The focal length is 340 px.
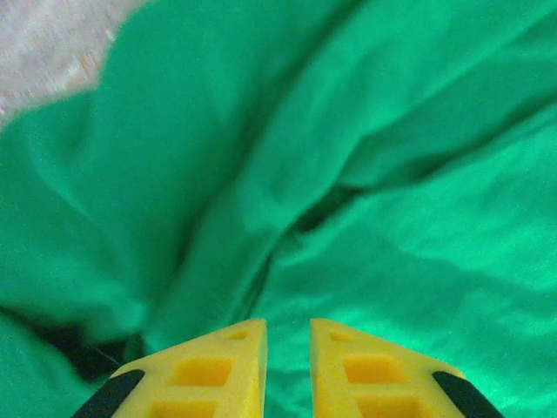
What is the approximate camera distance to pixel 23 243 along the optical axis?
12.0 centimetres

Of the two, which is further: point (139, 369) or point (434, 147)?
point (434, 147)

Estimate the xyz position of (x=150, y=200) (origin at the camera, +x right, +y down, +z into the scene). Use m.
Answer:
(-0.046, -0.003, 0.119)

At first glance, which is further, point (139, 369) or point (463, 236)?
point (463, 236)

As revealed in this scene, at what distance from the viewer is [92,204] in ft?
0.39

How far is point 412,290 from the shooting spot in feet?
0.41

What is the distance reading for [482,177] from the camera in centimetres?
11.7

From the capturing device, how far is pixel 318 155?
0.11m

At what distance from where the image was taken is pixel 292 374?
133mm

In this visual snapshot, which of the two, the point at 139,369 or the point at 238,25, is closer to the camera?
the point at 139,369

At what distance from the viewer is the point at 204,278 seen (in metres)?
0.12

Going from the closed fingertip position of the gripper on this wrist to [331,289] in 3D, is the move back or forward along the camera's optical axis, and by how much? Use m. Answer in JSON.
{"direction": "forward", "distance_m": 0.032}

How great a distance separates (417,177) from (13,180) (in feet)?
0.46

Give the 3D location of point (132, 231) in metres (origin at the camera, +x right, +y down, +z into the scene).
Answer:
(-0.054, 0.008, 0.121)

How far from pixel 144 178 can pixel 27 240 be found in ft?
0.16

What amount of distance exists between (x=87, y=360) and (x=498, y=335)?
16.1 cm

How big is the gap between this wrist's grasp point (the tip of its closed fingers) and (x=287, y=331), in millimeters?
37

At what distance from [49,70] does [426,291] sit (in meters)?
0.16

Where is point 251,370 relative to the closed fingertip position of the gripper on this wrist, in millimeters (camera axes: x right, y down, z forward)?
(-7, -4, -28)

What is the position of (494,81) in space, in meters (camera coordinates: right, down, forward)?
(0.070, -0.042, 0.112)

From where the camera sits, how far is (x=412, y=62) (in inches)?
4.38

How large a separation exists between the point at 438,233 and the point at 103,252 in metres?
0.12

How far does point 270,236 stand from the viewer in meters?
0.12

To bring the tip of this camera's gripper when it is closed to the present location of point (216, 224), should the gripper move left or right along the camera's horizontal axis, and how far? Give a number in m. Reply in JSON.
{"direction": "left", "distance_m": 0.024}

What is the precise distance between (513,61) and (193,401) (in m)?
0.13
